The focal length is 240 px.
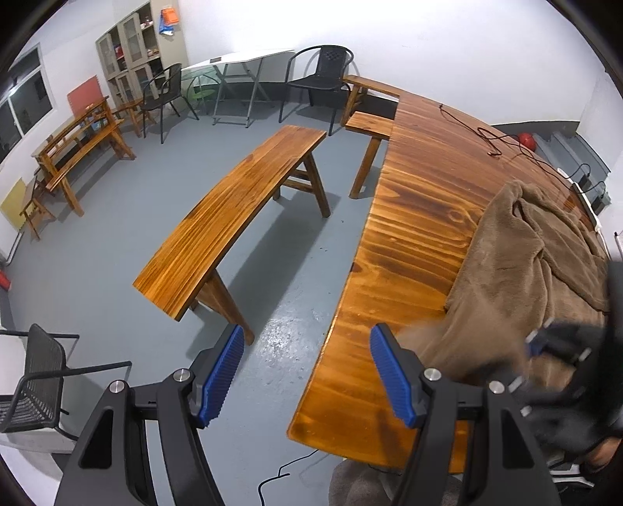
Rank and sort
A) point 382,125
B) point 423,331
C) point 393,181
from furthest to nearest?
point 382,125, point 393,181, point 423,331

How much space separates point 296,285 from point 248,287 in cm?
22.5

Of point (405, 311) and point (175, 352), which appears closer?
point (405, 311)

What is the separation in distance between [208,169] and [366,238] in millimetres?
1641

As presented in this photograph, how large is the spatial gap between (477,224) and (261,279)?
939 mm

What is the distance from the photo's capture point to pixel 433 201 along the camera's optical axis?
32.9cm

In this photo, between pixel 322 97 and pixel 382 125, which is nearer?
pixel 382 125

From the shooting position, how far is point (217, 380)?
7.9cm

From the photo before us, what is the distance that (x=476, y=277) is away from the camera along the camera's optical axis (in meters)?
0.257

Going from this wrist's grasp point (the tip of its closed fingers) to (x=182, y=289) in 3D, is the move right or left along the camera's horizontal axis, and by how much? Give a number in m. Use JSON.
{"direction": "left", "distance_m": 0.342}

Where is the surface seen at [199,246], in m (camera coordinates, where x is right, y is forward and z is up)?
(-0.321, 0.663, 0.056)

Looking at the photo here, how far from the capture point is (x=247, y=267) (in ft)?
3.721

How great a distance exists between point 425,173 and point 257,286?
0.882m

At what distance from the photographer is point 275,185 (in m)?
0.798

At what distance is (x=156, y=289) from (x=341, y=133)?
1854mm

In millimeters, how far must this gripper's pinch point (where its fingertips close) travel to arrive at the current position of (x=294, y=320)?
900

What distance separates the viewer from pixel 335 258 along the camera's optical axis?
1.162 m

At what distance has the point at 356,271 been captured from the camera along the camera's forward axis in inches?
10.50

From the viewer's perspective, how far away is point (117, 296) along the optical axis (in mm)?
1036

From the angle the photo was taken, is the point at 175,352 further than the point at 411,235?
Yes

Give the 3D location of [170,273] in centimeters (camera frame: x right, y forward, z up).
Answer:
(-39.6, 61.7, -2.2)

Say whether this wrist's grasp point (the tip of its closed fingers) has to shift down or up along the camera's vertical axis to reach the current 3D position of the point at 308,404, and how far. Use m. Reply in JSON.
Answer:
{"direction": "down", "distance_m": 0.095}

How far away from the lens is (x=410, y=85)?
153.4cm

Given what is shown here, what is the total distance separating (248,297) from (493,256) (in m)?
0.967

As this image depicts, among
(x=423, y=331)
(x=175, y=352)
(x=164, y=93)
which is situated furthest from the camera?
(x=164, y=93)

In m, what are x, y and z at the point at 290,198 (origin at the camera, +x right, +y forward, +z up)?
(-0.098, 1.374, 0.394)

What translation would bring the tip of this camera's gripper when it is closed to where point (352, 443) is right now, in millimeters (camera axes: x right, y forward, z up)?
(43, 44, -130)
